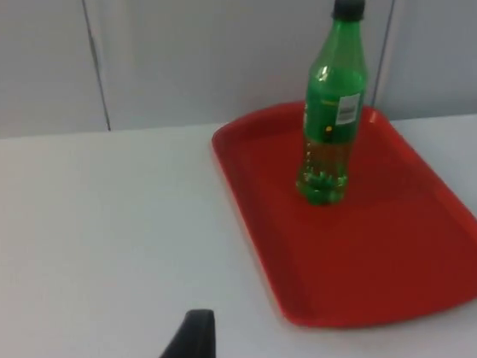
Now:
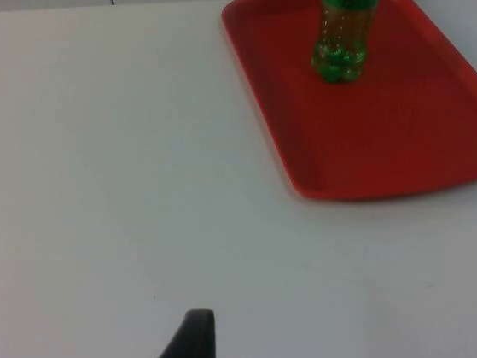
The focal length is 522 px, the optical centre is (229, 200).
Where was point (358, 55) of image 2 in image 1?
[340, 179]
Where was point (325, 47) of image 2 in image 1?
[309, 174]
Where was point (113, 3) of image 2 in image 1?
[109, 129]
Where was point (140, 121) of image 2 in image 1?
[132, 246]
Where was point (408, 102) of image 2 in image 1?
[390, 224]
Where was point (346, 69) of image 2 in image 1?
[330, 192]
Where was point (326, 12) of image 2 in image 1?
[308, 144]
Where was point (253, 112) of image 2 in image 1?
[242, 234]
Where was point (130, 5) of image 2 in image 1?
[126, 130]
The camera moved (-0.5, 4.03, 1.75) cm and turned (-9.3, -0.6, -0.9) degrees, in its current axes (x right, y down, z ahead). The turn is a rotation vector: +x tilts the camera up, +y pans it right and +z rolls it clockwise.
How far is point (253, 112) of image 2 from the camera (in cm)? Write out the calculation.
Same point in image 1: (242, 234)
Lens distortion: small
Without the rotation = (242, 234) rotated by (9.3, 0.6, 0.9) degrees = (248, 149)
Shift in y = 149 − 112 = 37 px
Pixels from centre = 149 − 200 = -51 px
Depth = (focal length × move down − pixels from centre × move ahead) / shift = (522 × 4.03 − (-51) × 1.75) / 37 = (2103.66 − (-89.25)) / 37 = 2192.91 / 37 = 59.3 cm
